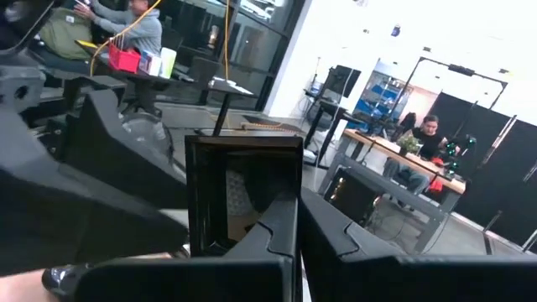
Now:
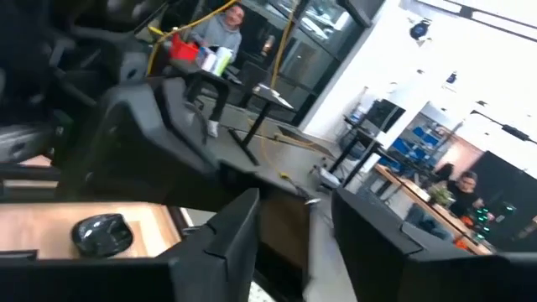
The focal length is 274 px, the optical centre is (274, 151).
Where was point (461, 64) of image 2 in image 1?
[401, 15]
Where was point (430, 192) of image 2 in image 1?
[399, 143]
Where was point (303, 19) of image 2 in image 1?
[242, 2]
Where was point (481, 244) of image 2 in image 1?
[453, 179]
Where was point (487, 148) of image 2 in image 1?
[441, 90]
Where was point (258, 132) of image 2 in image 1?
[225, 126]
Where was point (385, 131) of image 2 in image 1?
[346, 95]
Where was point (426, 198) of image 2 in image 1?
[398, 149]
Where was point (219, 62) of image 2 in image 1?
[165, 64]
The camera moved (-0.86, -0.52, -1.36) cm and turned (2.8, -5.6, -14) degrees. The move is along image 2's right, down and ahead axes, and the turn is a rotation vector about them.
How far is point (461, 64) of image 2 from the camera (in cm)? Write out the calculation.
Match in image 1: (401, 15)
Lens distortion: small
Corrected for the turn = (401, 15) rotated by (-2.8, 5.6, 14) degrees = (461, 63)
Disparity in y = 63 - 64 = -1 px, too small to triangulate
Estimated depth ≈ 448.2 cm
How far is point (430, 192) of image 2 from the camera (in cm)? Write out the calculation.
Match in image 1: (399, 143)
Lens distortion: small
Corrected for the turn = (399, 143) rotated by (-2.8, 5.6, 14) degrees = (430, 192)
Disparity in x = 430 - 430 = 0 px, too small to triangulate
Estimated depth ≈ 270.7 cm
